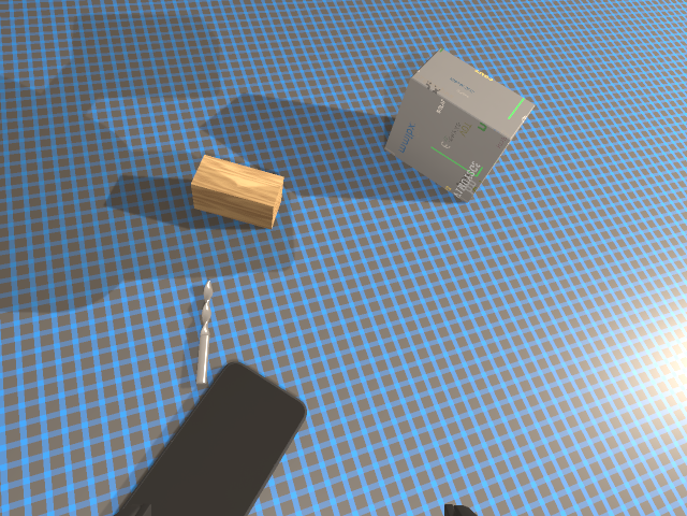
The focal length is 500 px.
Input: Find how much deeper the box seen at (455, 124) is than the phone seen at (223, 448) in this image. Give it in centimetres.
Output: 9.6 cm
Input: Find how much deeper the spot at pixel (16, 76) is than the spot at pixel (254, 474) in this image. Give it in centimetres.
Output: 13.9 cm
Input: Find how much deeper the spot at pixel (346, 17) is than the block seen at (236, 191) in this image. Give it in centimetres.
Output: 19.5 cm
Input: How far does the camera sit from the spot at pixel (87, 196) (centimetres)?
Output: 44.7 cm
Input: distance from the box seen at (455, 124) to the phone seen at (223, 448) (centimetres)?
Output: 33.2 cm
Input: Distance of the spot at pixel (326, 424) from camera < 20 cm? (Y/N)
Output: N
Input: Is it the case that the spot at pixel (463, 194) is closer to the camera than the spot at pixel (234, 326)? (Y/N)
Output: N
